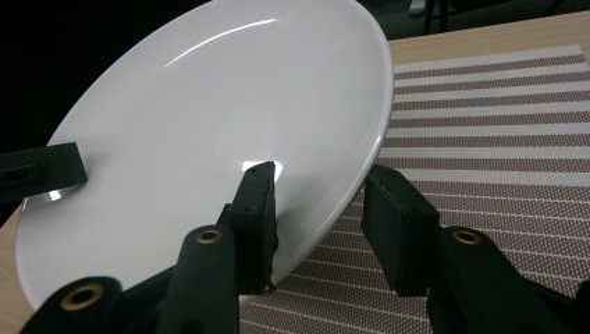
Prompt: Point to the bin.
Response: Not in frame

Prompt: Which one is less deep in the scene, point (486, 287) or point (287, 27)?
Response: Point (486, 287)

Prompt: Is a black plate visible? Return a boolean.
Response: False

Prompt: How far does point (354, 284) lie from the point of view of this shot? A rough figure will do. Write numbers in words.
Response: Eight inches

Prompt: Who's farther from the camera here, point (309, 183) or the placemat seen at (501, 131)?
Response: The placemat seen at (501, 131)

